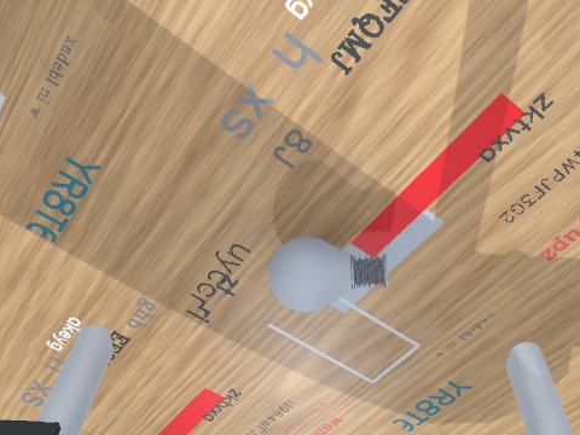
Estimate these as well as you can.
Which is closest to the camera between the bulb at [320, 273] and the surface at [464, 297]? Answer: the bulb at [320, 273]
Distance from camera: which is greater, the surface at [94, 170] or the surface at [400, 393]? Answer: the surface at [400, 393]
please estimate depth for the surface at [262, 381]
In mm, please. Answer: 248 millimetres
Hey, which is nearer the camera, the surface at [404, 307] or the surface at [570, 62]? Answer: the surface at [570, 62]
Find the distance between the surface at [283, 228] and the camera. In mm, please. Answer: 202 millimetres
